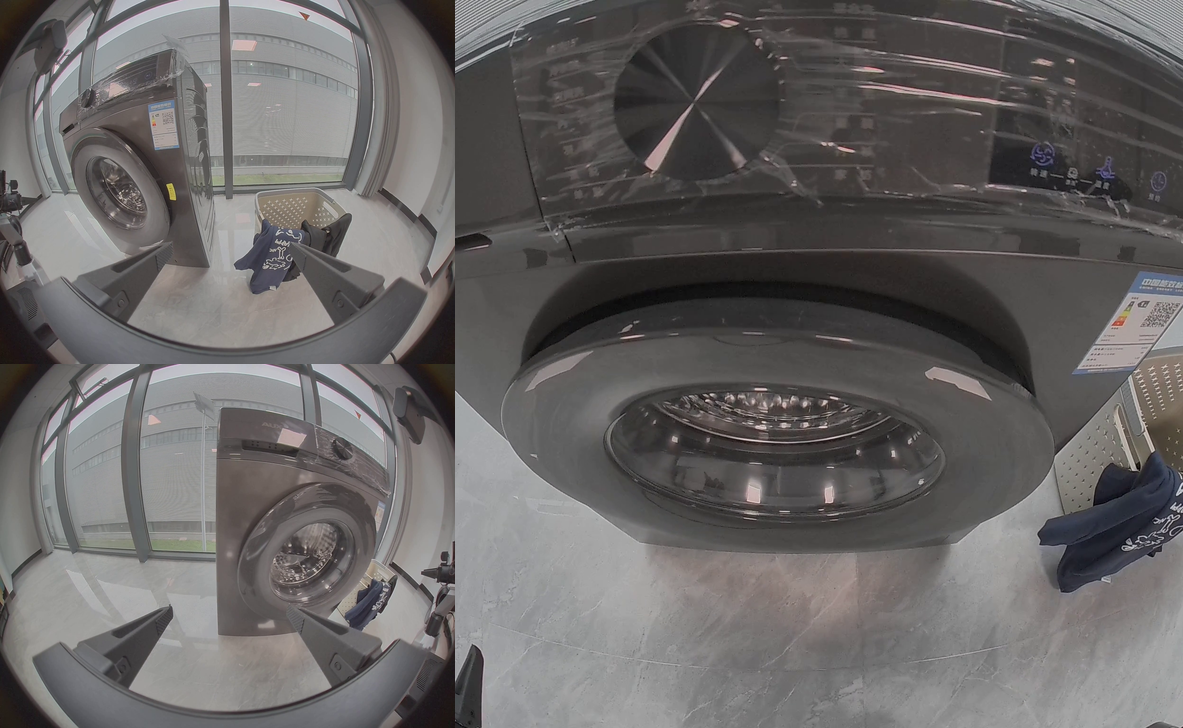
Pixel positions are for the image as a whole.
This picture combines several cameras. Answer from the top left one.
The vector from the basket located at (296,206) to the surface at (228,75) has a length of 93cm.
The range from the camera to the surface at (280,261) is 33cm.
The depth of the surface at (254,239) exceeds that of the surface at (140,84) by 27cm.
The camera's distance to the basket located at (296,206) comes out to 60cm.
The actual distance between the surface at (254,239) and the surface at (315,269) is close to 43cm.
